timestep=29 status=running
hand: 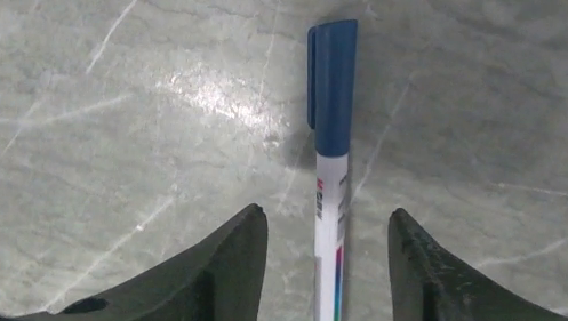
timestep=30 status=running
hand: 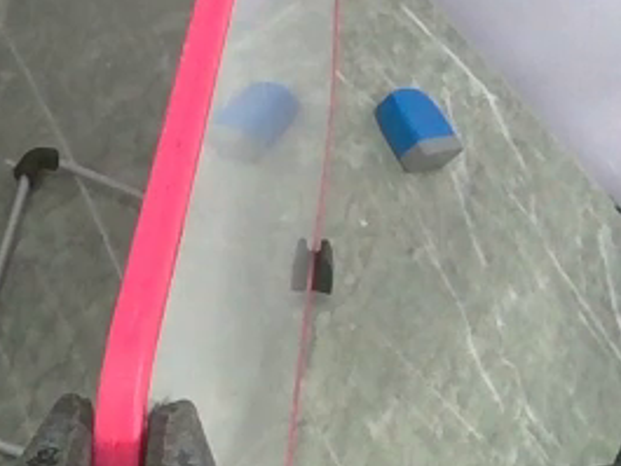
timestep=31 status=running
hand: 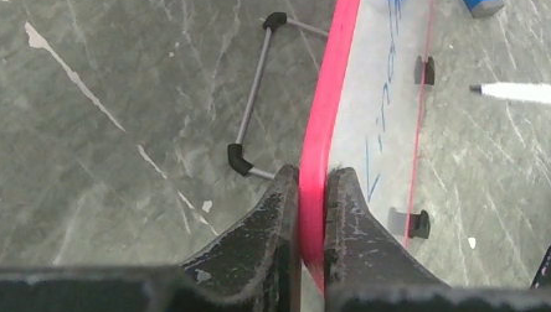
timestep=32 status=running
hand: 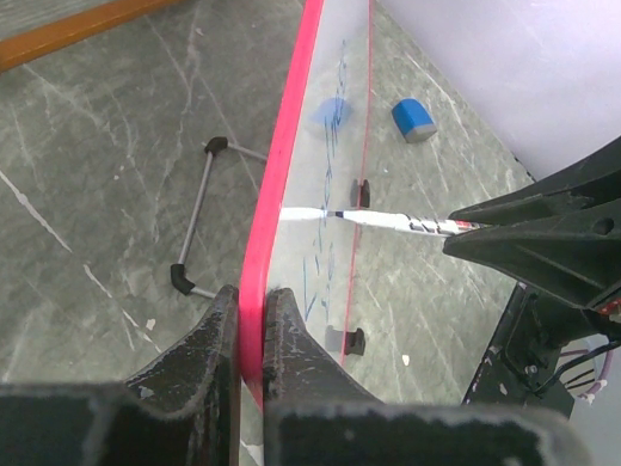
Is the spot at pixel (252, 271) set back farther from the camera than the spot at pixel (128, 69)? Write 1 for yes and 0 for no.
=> 0
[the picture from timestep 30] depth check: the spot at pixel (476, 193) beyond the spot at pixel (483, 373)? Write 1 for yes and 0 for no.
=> 1
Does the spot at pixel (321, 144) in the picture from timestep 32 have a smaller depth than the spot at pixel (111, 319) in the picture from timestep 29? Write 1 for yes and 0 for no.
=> 0
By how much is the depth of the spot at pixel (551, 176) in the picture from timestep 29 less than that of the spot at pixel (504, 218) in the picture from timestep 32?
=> 5.0 in
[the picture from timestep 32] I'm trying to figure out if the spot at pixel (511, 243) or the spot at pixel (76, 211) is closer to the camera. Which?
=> the spot at pixel (511, 243)
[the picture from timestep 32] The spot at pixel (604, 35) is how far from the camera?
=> 27.2 in
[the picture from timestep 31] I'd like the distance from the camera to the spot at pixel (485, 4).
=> 23.2 in
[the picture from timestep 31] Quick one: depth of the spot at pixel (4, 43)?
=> 14.6 in
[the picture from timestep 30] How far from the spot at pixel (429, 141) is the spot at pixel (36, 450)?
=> 22.3 in
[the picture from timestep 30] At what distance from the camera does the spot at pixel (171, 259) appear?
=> 5.6 in
